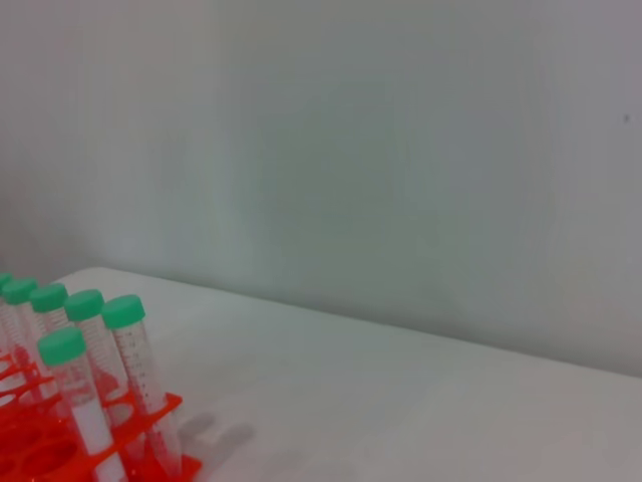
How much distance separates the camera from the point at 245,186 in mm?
553

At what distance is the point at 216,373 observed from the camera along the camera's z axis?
0.469m

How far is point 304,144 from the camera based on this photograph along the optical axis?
492mm

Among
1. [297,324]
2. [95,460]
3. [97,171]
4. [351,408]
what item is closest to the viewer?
[95,460]

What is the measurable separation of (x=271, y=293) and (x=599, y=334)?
0.296 metres

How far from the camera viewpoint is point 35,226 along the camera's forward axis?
83.6 centimetres

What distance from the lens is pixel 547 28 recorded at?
1.168 feet

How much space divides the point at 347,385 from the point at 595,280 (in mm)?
177

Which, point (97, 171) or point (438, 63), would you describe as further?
point (97, 171)

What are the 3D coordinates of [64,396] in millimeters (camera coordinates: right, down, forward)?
(-128, 75, 298)

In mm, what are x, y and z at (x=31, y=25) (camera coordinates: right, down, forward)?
(-322, -236, 666)

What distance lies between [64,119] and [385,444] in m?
0.536

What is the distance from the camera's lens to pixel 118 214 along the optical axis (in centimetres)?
69.7

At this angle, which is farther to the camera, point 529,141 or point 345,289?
point 345,289

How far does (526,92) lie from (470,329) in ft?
0.596

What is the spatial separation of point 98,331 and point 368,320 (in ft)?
0.812

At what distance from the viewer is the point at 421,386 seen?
40.9 centimetres

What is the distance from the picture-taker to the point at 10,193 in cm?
84.3

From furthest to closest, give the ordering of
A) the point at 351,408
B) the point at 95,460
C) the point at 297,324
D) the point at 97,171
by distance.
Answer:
the point at 97,171 > the point at 297,324 > the point at 351,408 > the point at 95,460

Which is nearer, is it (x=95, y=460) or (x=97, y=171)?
(x=95, y=460)

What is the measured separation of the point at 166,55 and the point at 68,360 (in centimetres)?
34.5

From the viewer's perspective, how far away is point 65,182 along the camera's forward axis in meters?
0.743

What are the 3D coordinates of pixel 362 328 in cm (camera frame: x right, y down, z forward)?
(2.9, 7.1, 49.6)
